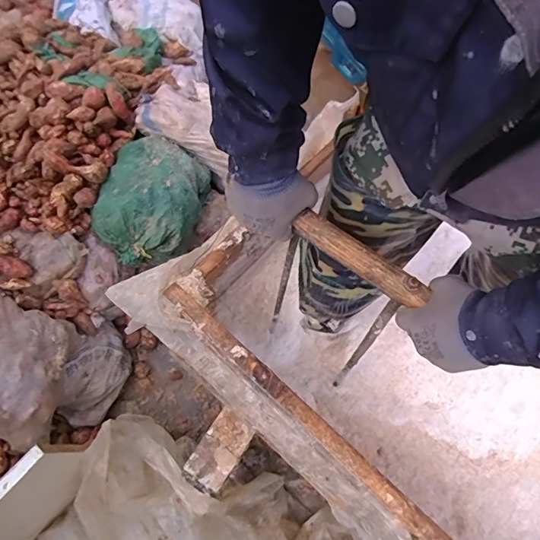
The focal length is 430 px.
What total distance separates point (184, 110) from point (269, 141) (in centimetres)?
173.9

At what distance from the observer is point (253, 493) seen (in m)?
1.730

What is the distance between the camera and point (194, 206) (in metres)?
1.866

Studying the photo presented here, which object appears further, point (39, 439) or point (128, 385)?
point (128, 385)

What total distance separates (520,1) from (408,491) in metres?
0.976

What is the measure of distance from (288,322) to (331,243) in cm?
54.5

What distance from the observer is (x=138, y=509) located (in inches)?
61.68

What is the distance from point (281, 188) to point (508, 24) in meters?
0.327

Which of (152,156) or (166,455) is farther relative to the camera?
(152,156)

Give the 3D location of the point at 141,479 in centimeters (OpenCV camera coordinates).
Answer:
(-51.4, 83.5, 169.3)

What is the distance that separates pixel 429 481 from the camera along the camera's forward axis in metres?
0.934

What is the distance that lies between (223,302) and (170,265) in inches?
7.95

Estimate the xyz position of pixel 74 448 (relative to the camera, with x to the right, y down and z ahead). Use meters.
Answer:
(-0.685, 0.627, 1.493)

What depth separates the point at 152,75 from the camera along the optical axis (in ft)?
6.343

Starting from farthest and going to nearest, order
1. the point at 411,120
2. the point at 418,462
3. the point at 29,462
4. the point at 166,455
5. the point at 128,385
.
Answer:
the point at 128,385
the point at 166,455
the point at 29,462
the point at 418,462
the point at 411,120

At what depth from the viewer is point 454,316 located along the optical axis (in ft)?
1.482

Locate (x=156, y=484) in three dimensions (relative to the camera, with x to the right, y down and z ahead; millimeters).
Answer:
(-443, 834, 1656)

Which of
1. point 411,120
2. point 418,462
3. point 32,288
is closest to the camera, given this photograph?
point 411,120

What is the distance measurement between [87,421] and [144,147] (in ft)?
4.230

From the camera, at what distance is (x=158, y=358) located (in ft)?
7.346

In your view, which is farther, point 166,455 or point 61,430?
point 61,430

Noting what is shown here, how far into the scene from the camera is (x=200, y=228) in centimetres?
209.0

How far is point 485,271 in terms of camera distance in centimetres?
64.5
